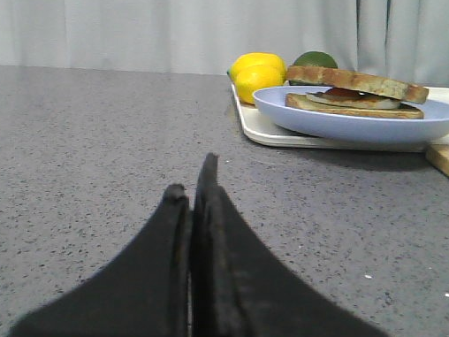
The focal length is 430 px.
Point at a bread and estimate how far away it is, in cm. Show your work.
Location: (319, 75)
Endpoints: (287, 70), (427, 94)
Span in pixels = sqrt((427 - 287)^2 + (94 - 70)^2) = 142 px
Actual span: about 15.6 cm
Distance = focal length * actual span / span in pixels = 430 * 15.6 / 142 = 47.2 cm
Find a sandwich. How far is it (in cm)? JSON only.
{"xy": [356, 93], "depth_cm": 48.8}
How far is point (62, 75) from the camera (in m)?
0.722
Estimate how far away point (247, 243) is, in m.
0.088
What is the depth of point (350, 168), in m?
0.418
